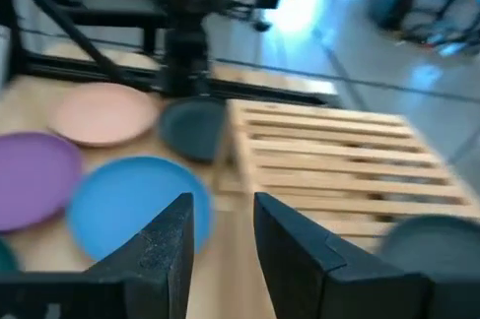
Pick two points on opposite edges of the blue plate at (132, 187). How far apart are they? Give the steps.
Real size ≈ 20.2 cm
Edge pixels: (67, 212), (210, 200)
Size in the image = √((210 - 67)² + (212 - 200)²) = 144 px
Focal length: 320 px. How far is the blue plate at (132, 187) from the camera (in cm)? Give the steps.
Depth = focal length · real size / size in the image = 320 · 20.2 / 144 = 44.9 cm
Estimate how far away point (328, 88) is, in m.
0.86
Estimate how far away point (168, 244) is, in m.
0.07
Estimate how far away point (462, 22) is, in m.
3.38
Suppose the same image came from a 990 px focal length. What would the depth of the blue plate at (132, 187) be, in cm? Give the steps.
Depth = focal length · real size / size in the image = 990 · 20.2 / 144 = 138.9 cm
